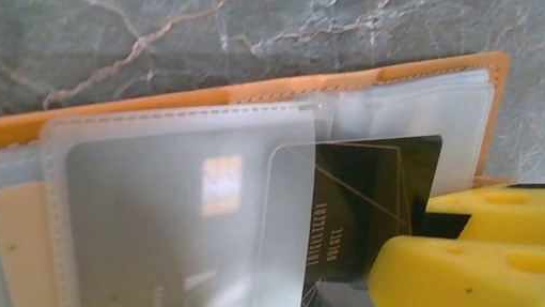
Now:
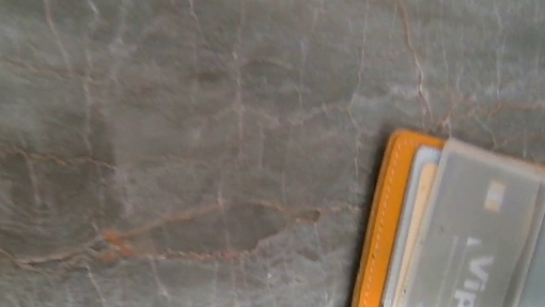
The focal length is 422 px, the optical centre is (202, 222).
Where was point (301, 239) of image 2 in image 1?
out of view
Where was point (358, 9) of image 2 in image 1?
out of view
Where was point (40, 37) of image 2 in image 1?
out of view
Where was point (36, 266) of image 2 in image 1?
out of view
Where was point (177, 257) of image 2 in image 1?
out of view
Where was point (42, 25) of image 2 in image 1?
out of view
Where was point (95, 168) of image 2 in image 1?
out of view
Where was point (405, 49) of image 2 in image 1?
out of view
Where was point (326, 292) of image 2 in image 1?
out of view
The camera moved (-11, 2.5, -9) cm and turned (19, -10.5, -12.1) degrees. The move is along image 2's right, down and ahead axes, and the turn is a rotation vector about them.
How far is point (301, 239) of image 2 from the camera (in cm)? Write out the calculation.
Same point in image 1: out of view, so can't triangulate
Depth by eye ≈ 14.5 cm
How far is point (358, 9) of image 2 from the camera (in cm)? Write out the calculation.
Same point in image 1: out of view, so can't triangulate
Depth by eye ≈ 13.9 cm
